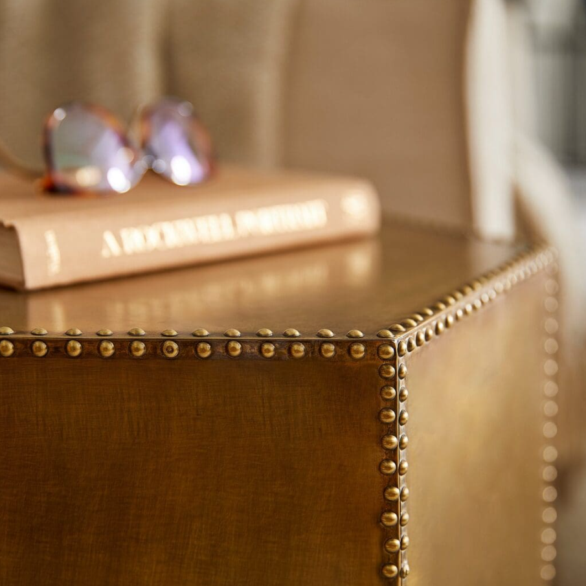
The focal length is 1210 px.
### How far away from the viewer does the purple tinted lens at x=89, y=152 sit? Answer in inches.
34.0

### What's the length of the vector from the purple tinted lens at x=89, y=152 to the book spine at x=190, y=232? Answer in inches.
4.0

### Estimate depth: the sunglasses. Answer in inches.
34.6

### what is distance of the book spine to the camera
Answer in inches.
32.6

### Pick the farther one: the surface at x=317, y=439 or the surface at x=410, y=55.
surface at x=410, y=55

